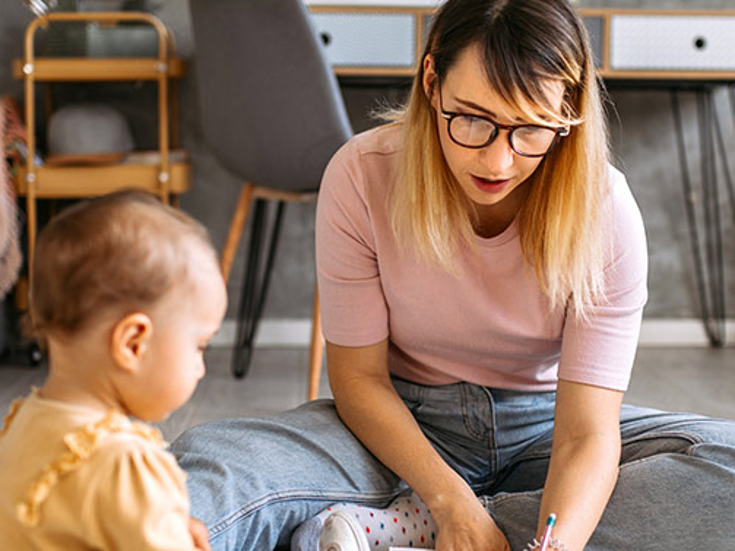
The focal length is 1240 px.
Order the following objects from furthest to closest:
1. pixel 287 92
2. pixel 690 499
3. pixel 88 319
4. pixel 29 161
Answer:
pixel 29 161 → pixel 287 92 → pixel 690 499 → pixel 88 319

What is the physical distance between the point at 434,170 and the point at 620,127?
2.15m

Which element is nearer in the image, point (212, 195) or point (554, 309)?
point (554, 309)

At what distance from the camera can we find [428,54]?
51.8 inches

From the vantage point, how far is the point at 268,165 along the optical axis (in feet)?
8.37

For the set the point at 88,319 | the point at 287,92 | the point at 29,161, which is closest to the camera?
the point at 88,319

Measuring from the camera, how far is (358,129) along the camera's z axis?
11.2 ft

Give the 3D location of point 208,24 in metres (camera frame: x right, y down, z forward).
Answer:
(-0.32, -0.50, 2.50)

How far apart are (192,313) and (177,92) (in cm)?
254

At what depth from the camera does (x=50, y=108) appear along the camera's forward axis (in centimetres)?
334

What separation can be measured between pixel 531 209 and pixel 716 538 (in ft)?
1.35

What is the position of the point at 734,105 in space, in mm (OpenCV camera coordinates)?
(977, -451, 3278)

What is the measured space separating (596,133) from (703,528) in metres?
0.44

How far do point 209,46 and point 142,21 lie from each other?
85 centimetres

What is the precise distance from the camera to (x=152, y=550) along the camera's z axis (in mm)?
888

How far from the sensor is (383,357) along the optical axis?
1.49m

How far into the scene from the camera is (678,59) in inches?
117

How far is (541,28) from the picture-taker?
4.03 ft

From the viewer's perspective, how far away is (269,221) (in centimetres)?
348

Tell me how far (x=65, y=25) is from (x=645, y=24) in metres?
1.47

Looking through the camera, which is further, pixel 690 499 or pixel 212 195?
pixel 212 195

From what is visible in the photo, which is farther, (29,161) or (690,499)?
(29,161)

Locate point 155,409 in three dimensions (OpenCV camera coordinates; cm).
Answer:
(-16, 10, 95)
